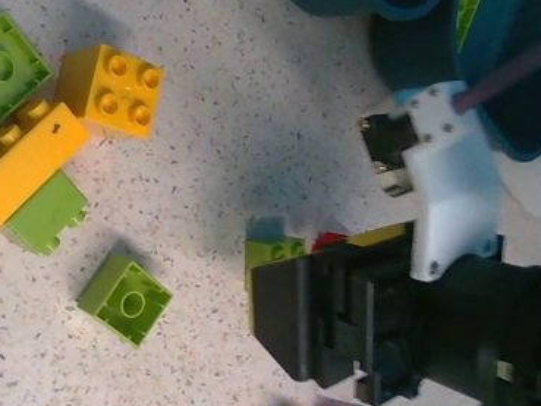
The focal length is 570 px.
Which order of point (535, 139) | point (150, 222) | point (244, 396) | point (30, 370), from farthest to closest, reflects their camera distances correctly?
point (535, 139) → point (244, 396) → point (150, 222) → point (30, 370)

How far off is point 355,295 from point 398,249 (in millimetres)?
30

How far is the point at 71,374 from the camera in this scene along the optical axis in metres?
0.27

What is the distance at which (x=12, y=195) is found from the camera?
0.695 ft

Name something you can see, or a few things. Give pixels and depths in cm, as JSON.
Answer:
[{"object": "long yellow-orange plastic brick", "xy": [5, 172], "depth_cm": 20.9}]

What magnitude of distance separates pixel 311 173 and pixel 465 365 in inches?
6.92

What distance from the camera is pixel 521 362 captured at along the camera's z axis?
207 mm

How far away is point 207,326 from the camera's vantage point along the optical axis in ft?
1.07

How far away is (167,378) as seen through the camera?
310 mm

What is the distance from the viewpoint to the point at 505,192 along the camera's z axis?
0.55 meters

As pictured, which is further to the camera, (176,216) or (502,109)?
(502,109)

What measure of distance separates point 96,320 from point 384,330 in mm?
139

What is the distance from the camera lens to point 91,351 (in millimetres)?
276

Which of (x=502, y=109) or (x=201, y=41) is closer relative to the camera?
(x=201, y=41)

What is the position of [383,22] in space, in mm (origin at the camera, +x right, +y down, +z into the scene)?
(72, -117, 391)

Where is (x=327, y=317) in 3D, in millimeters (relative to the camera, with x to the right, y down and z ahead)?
(24, 50, 253)

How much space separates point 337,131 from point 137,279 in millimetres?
179

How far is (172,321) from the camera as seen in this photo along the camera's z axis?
308mm
